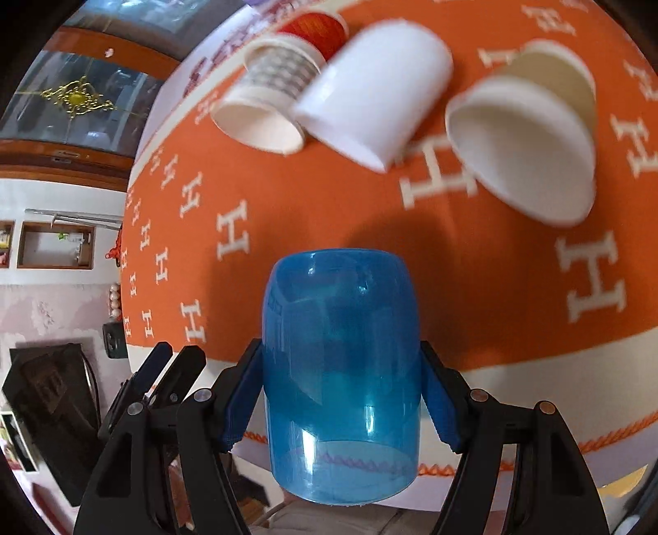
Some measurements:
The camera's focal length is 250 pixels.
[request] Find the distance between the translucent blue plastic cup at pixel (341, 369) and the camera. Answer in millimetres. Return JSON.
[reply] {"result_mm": 83}
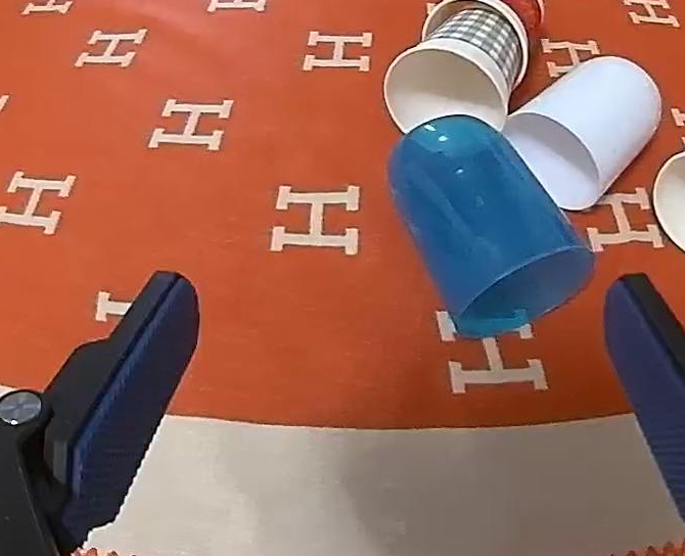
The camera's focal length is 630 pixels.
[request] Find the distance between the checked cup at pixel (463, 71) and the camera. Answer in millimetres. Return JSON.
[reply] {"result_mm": 323}
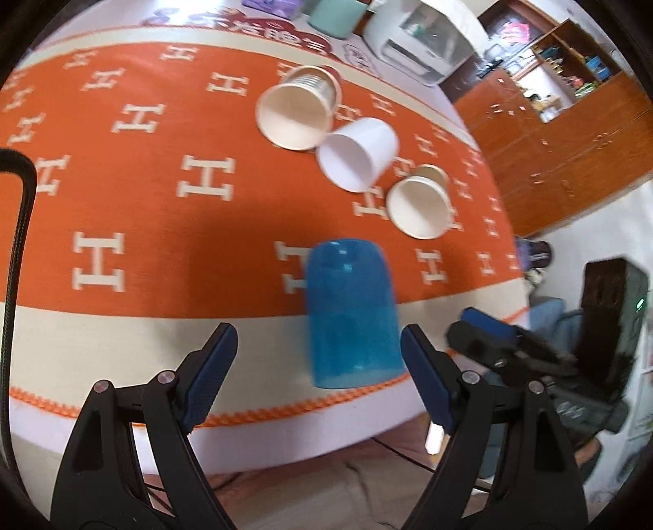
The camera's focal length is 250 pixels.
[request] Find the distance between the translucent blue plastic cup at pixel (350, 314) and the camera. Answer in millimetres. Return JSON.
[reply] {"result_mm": 159}
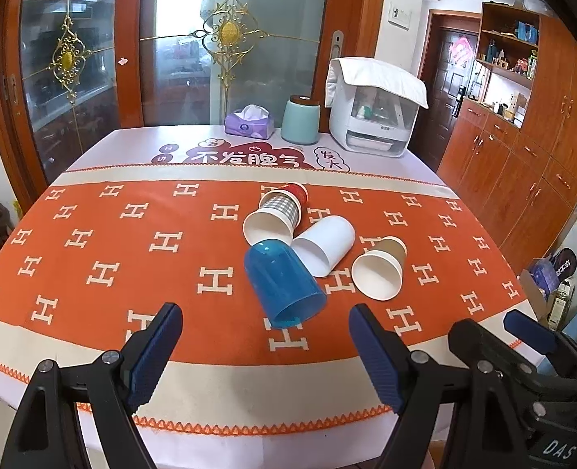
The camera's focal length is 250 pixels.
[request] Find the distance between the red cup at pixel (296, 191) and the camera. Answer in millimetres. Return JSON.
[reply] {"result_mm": 401}
